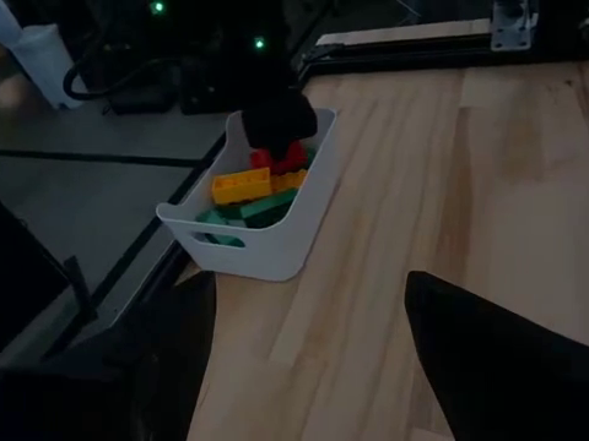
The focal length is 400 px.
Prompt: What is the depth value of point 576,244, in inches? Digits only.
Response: 13.8

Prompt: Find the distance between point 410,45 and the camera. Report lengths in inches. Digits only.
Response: 26.7

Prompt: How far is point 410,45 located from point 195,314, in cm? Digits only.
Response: 70.5

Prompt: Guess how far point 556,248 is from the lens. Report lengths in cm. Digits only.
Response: 35.1

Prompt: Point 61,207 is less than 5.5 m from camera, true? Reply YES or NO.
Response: YES

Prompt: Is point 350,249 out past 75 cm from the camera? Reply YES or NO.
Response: NO

